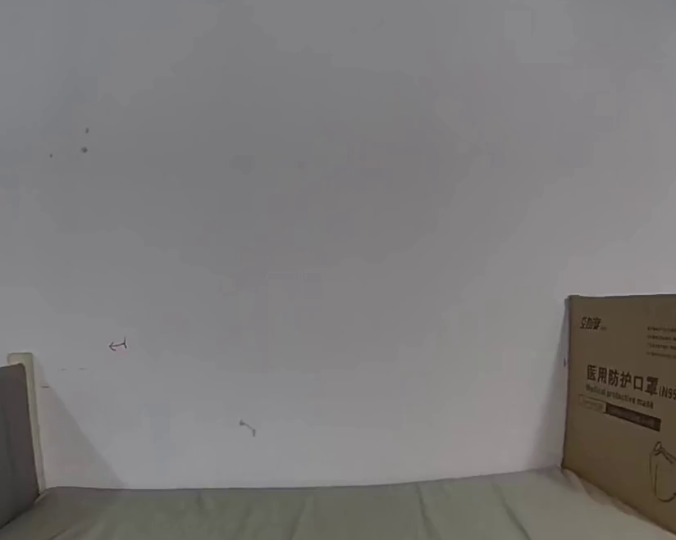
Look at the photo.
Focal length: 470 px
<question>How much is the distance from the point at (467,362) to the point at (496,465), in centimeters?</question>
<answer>30.9 centimeters.</answer>
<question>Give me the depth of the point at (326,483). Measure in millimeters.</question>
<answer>1119 millimeters.</answer>
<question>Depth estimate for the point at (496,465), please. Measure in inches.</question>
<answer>47.1 inches.</answer>
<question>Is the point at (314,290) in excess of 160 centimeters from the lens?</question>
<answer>No.</answer>
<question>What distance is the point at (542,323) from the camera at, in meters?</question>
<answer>1.256 meters.</answer>
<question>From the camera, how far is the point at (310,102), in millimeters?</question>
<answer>1218 millimeters.</answer>
